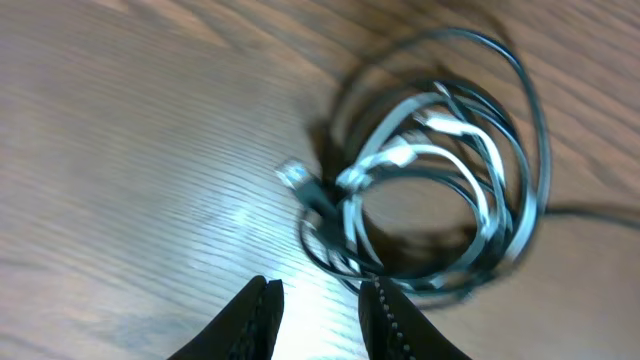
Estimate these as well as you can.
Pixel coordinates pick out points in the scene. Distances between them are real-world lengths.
pixel column 211, row 313–pixel column 115, row 59 distance ... 180 mm
lens-to-pixel column 211, row 313 distance ... 234 mm
pixel column 529, row 100 to pixel column 392, row 143 dist ... 89 mm
camera depth of pixel column 536, row 142 ... 206 mm
range pixel column 118, row 27 to pixel column 15, row 154 ... 109 mm
pixel column 392, row 143 distance from lens ... 201 mm
